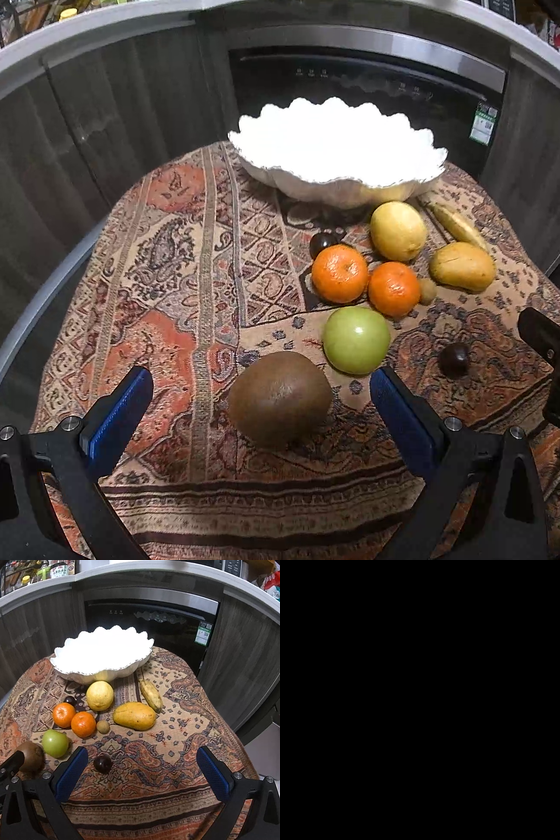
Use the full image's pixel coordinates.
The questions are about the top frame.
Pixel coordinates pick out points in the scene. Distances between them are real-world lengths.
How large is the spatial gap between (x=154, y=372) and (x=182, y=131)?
534 mm

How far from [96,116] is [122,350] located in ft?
1.304

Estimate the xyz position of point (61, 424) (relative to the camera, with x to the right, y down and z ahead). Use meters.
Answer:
(-0.070, 0.046, 0.054)

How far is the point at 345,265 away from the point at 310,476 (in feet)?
0.514

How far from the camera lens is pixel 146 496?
12.3 cm

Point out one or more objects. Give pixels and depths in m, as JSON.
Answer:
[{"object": "empty white bowl", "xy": [337, 151], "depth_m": 0.375}, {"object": "kiwi", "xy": [280, 399], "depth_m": 0.135}, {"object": "small counter", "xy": [187, 267], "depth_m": 0.253}]

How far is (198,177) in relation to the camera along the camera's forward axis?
0.365 metres

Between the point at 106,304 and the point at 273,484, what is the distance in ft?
0.751

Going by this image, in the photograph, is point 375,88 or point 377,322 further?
point 375,88

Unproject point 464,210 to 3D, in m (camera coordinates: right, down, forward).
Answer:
(0.260, -0.099, 0.297)

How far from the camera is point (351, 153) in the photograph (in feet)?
1.211

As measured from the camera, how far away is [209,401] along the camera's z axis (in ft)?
0.569

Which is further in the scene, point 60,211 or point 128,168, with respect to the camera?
point 128,168

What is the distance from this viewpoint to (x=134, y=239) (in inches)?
11.31

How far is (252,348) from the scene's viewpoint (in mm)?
200

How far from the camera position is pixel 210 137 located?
1.942 feet

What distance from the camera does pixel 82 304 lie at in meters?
0.231

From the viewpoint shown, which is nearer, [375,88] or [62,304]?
[62,304]
